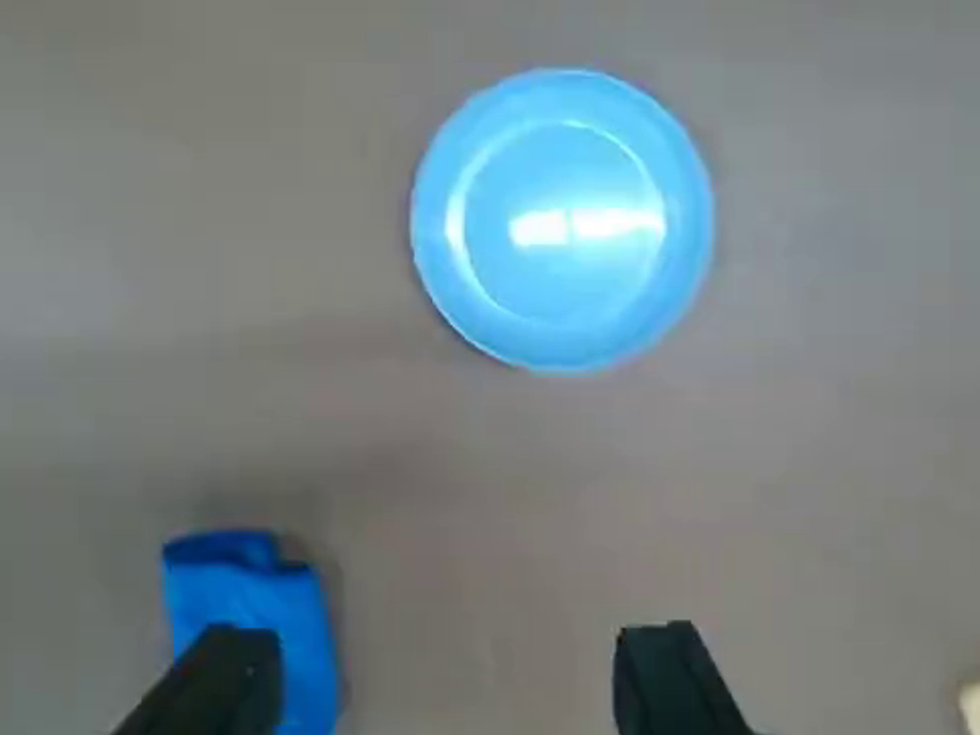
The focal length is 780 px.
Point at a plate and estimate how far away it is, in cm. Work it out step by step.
Position in the image: (562, 194)
Edges: (411, 222), (714, 222)
Size in pixels = 714 - 411 = 303 px
Real size ~ 20.0 cm
Distance = focal length * real size / size in pixels = 780 * 20.0 / 303 = 51.5 cm
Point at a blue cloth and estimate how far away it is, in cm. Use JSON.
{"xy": [225, 576], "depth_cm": 53.8}
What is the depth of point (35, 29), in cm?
51.6
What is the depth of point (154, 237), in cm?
53.8
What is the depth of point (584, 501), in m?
0.57
